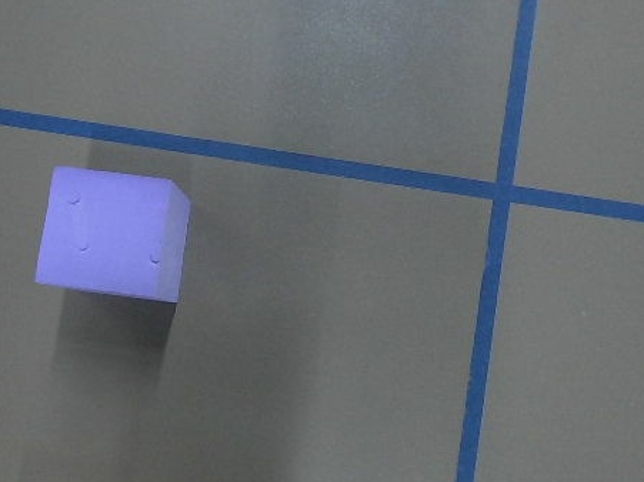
The 3D distance between the point at <29, 277> and the point at <341, 314> comes to 7 inches.
The nearer to the camera, of the point at <566, 387> and the point at <129, 213>, is the point at <129, 213>.
The point at <386, 419> has a depth from the camera of 15 inches.
The distance between the lens and the point at <64, 307> is 15 inches.
Along the camera's viewing axis, the point at <341, 314> is 15 inches out.
